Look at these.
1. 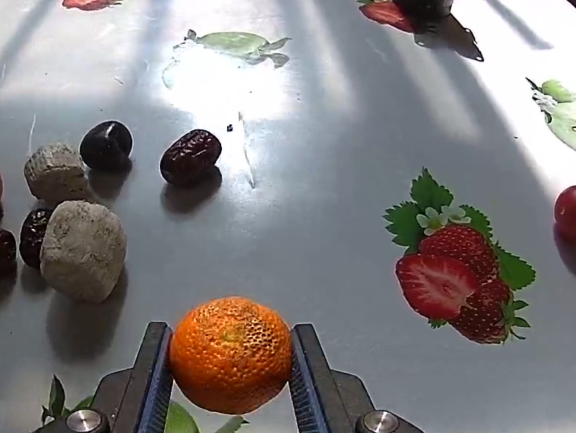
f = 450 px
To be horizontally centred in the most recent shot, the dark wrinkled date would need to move right.
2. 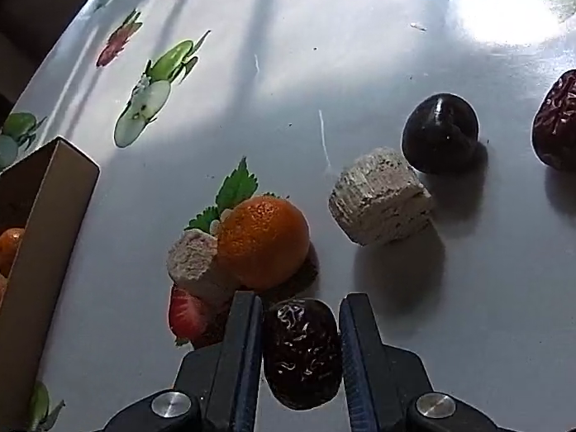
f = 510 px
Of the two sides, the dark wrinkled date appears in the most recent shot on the right.
